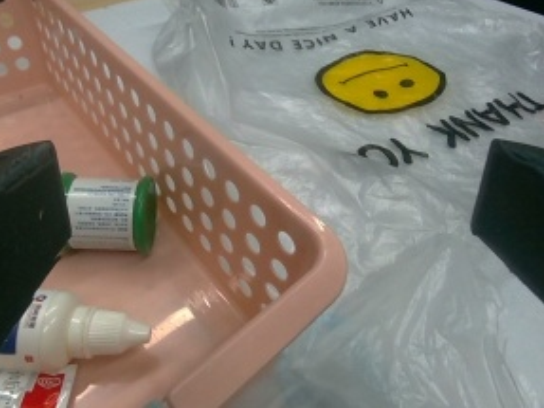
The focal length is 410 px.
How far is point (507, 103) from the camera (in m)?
0.340
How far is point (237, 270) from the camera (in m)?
0.178
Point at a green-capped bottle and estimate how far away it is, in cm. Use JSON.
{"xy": [108, 213], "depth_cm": 18.8}
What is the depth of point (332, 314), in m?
0.199
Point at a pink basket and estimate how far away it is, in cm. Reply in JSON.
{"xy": [266, 238], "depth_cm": 15.0}
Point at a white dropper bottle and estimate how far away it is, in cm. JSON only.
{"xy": [80, 327], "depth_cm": 16.0}
